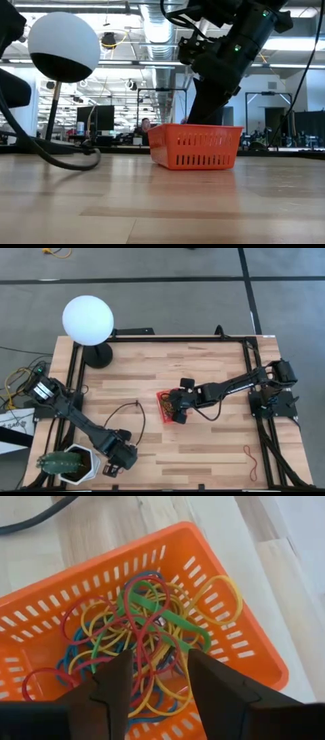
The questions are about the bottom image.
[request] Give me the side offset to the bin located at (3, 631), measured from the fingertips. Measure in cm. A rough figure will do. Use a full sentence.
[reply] The left-right offset of the bin located at (3, 631) with respect to the end effector is 9 centimeters to the left.
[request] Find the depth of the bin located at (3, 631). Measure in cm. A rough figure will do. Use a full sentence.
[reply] The distance from the camera to the bin located at (3, 631) is 13 centimeters.
